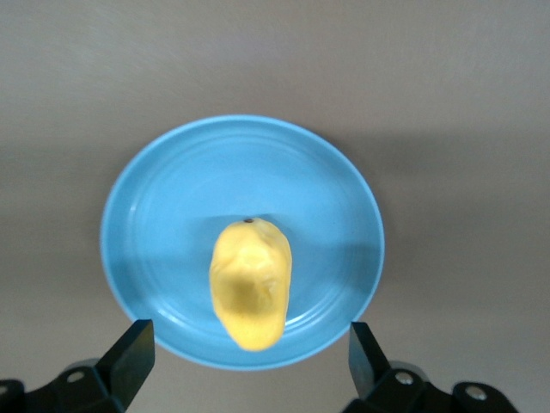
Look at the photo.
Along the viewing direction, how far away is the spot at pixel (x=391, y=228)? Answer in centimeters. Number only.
25.4

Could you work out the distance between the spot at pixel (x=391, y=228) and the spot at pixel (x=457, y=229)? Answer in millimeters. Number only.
52

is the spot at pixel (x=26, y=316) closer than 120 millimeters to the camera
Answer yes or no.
no

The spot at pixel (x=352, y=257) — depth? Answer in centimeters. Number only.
25.0

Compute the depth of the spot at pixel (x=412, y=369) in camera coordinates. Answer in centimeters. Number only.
10.7

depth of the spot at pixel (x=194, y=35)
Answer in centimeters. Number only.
21.2

